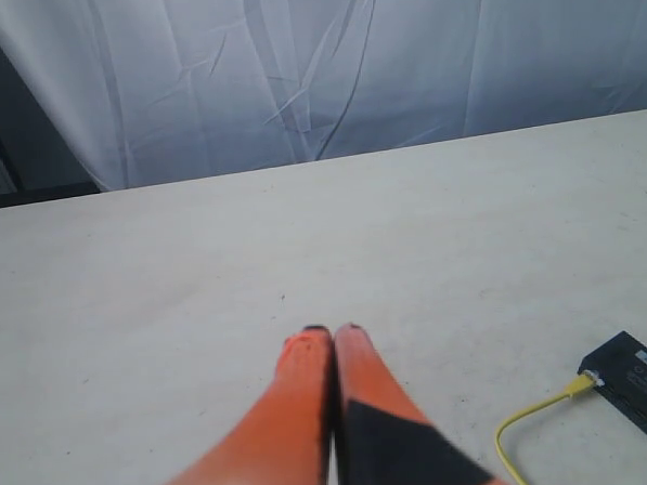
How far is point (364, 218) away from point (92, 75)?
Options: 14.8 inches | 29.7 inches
14.8 inches
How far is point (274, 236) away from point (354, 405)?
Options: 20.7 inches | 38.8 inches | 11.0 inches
20.7 inches
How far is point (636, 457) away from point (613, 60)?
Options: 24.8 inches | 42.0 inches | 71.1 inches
24.8 inches
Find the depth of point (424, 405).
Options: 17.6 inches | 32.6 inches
17.6 inches
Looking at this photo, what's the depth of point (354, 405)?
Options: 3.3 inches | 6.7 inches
3.3 inches
